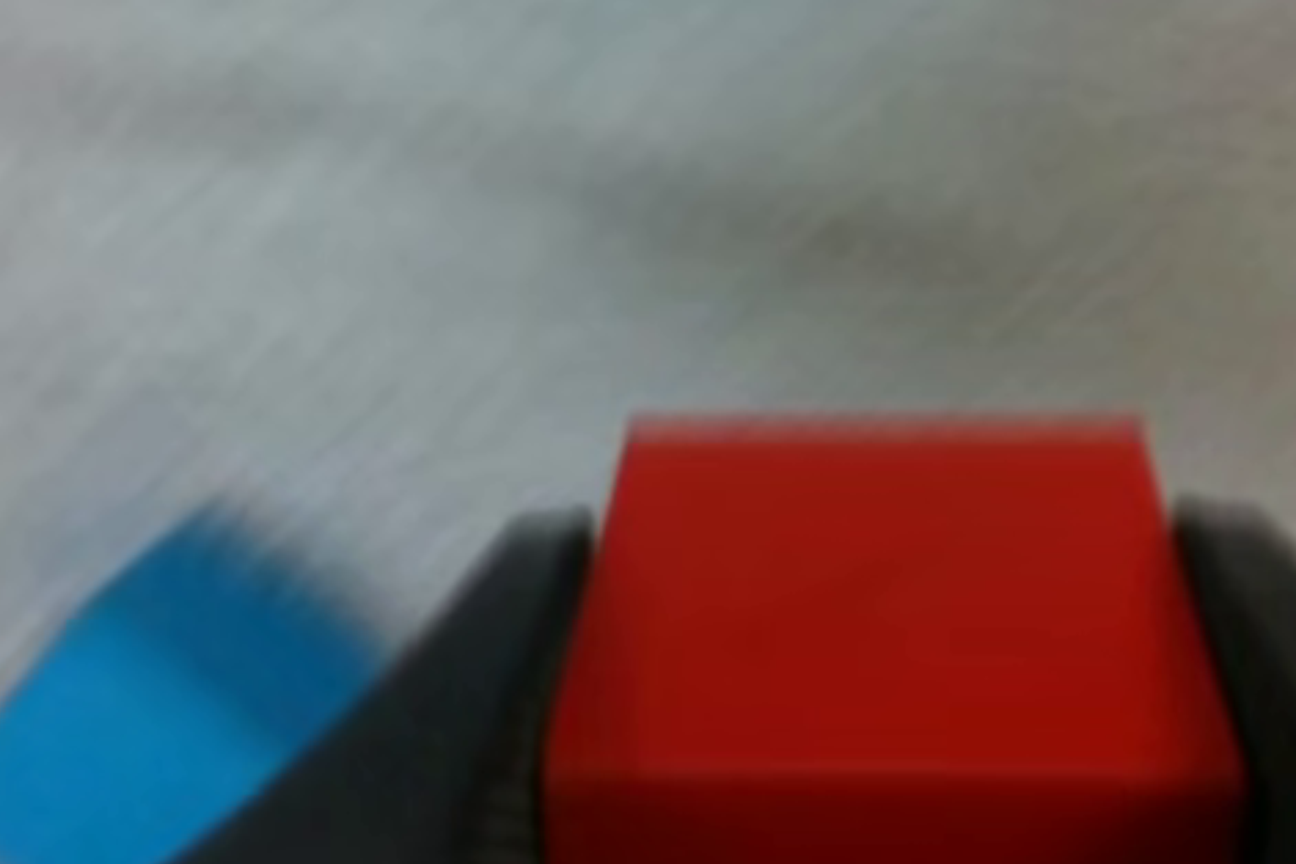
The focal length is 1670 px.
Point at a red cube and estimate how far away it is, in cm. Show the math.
Position in the image: (890, 650)
Edges: (573, 650), (1203, 650)
Apparent size = 1203 - 573 = 630 px
Physical size ~ 4.1 cm
Depth = focal length * physical size / apparent size = 1670 * 4.1 / 630 = 10.9 cm
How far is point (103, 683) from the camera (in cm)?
21.8
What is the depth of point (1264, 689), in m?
0.099
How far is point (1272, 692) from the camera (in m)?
0.098
